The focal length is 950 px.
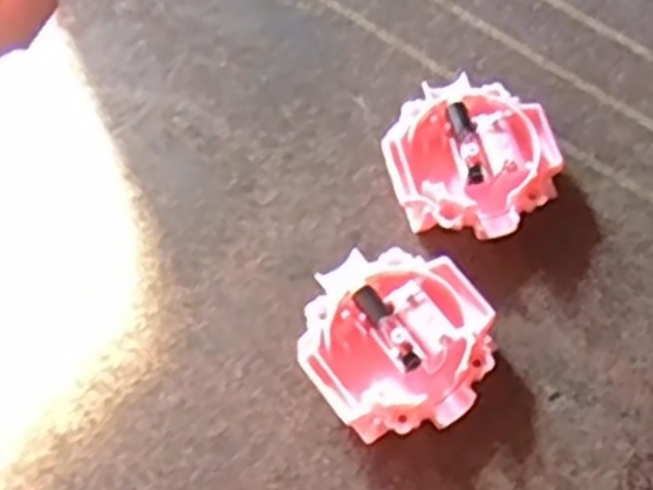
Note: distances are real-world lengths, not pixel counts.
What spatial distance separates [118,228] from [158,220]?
12mm

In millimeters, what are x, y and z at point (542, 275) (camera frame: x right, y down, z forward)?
(66, 9, 284)

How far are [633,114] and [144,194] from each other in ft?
0.53

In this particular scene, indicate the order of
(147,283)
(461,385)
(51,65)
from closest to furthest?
1. (461,385)
2. (147,283)
3. (51,65)

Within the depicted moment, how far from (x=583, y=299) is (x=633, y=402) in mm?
34

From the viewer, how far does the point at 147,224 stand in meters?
0.30

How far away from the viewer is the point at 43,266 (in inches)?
11.68

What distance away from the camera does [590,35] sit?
325 mm

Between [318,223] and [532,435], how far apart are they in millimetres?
93

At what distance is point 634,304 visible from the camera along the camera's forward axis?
0.28 m

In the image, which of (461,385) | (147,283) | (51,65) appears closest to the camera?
(461,385)

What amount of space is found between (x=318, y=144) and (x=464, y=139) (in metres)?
0.05

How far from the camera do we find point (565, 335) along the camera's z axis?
27.5cm

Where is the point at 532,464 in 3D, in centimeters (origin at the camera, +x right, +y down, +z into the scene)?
(5.8, 6.1, 25.8)

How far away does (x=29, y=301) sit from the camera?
11.48 inches

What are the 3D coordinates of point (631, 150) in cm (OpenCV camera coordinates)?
(10.1, -3.1, 30.3)

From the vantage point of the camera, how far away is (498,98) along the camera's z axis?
11.75 inches

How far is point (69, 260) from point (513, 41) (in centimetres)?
16.4

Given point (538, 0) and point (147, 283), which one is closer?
point (147, 283)

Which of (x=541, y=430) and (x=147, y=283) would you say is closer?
(x=541, y=430)

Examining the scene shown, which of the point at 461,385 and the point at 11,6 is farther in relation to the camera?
the point at 11,6

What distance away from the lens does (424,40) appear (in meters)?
0.33

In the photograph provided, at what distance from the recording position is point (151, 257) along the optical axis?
0.965 feet
